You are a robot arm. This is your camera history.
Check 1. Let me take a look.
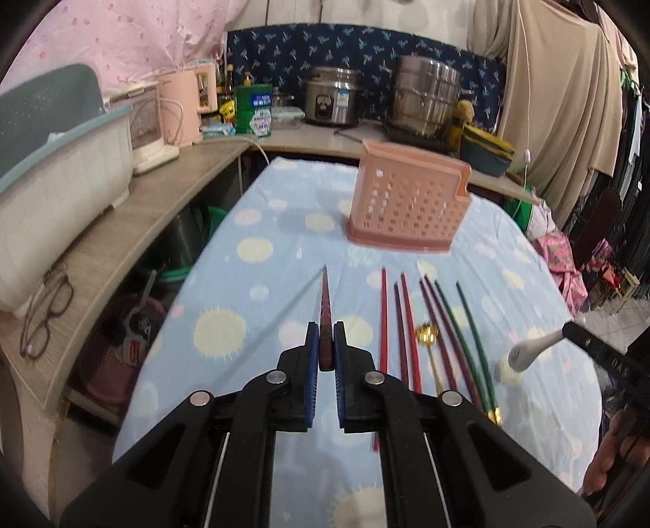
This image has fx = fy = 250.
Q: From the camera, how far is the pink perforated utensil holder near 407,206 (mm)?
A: 331 millimeters
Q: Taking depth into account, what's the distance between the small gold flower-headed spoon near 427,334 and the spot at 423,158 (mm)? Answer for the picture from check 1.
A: 254 millimeters
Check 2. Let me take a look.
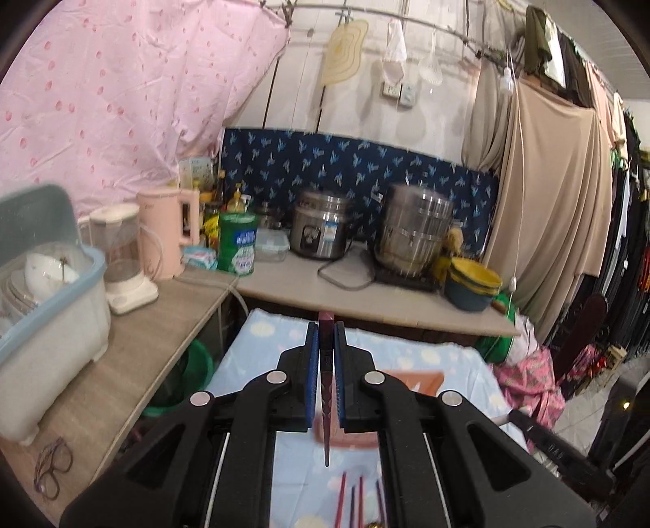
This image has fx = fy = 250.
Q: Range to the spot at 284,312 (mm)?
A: 734 millimeters
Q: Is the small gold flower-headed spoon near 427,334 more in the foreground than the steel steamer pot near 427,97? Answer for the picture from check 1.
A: Yes
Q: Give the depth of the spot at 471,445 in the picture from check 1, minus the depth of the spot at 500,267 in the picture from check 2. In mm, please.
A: -1026 millimeters
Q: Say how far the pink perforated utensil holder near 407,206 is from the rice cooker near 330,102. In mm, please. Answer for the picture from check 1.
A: 729 millimeters
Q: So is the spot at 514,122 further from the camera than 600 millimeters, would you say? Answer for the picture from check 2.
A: Yes
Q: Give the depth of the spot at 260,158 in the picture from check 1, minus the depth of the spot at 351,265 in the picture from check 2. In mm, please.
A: -301 millimeters
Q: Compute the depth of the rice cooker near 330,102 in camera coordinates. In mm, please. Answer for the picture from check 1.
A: 814 millimeters
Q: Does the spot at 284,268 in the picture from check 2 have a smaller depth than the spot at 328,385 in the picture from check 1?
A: No
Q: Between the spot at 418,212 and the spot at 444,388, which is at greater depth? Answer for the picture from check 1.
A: The spot at 418,212
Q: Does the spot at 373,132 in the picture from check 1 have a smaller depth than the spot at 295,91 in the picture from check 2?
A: Yes
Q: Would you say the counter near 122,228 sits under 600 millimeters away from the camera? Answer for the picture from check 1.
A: Yes
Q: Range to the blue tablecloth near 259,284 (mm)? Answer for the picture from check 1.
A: 300 millimeters
